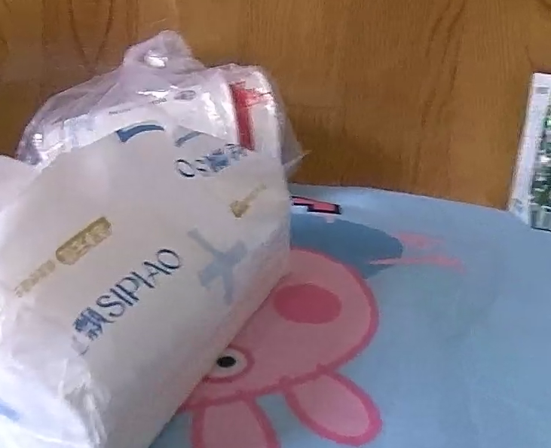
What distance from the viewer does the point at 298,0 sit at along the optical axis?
0.404 metres

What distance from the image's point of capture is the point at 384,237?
30.3 centimetres

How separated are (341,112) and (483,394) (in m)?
0.290

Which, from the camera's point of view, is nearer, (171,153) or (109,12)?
(171,153)

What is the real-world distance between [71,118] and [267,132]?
119mm

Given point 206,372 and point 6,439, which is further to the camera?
point 206,372

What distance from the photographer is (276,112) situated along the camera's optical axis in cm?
34.0

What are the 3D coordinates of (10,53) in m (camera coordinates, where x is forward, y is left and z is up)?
(0.437, 0.227, 0.159)

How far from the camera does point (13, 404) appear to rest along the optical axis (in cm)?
12.7

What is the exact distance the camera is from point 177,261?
16.4 cm

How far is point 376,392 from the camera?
0.593ft

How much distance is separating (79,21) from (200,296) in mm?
353

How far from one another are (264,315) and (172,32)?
252 millimetres

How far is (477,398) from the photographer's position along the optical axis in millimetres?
179

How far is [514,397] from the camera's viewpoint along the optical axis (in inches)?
7.08

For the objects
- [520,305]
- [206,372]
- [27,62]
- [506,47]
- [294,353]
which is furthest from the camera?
[27,62]

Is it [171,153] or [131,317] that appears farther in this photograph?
[171,153]

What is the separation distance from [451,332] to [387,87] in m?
0.254

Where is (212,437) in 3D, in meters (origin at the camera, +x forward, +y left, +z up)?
(0.159, 0.020, -0.063)

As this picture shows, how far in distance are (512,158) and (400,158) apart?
3.63 inches

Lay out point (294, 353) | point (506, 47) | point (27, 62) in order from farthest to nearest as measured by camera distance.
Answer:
point (27, 62) → point (506, 47) → point (294, 353)

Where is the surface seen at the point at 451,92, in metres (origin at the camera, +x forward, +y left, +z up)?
(0.417, -0.132, 0.107)

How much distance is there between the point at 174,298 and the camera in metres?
0.155
